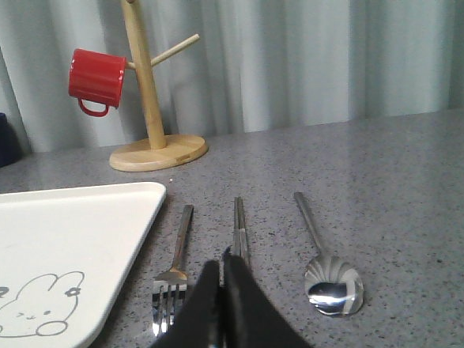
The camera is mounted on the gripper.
If the camera were rotated 180 degrees about its viewing axis, would the spoon at (332,287) appear to the right of the gripper?
no
Of the spoon at (332,287) and the chopsticks at (239,222), how many sit further left in the photo than the chopsticks at (239,222): one or none?
none
